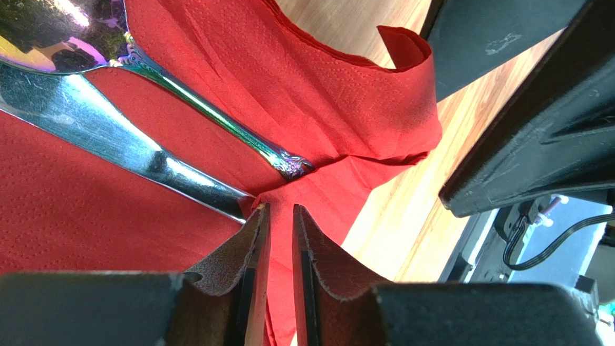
- Fingers closer to the shiny spoon at (36,20) or the silver knife at (99,127)?
= silver knife
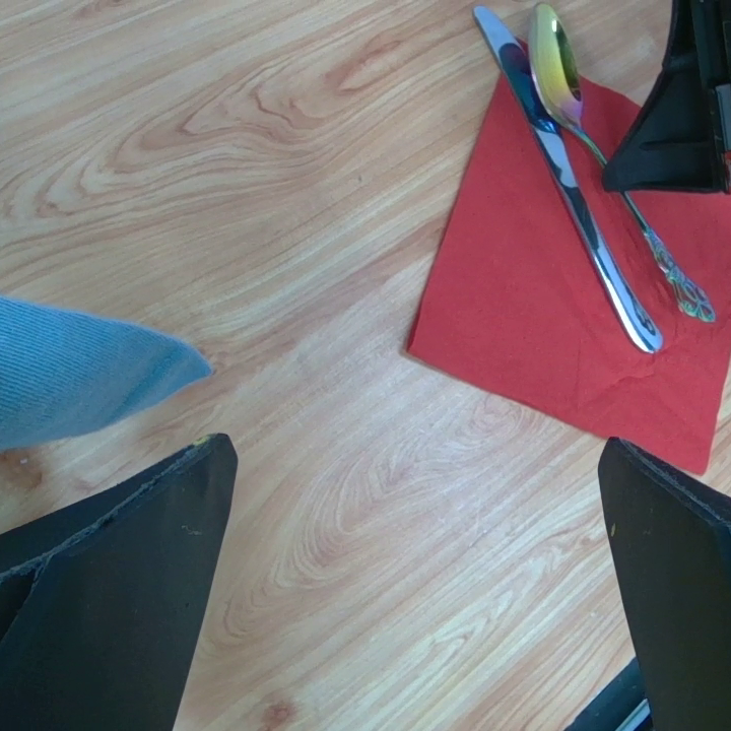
- Fingers closer to the red paper napkin at (524,313) or the shiny spoon at (555,62)?
= red paper napkin
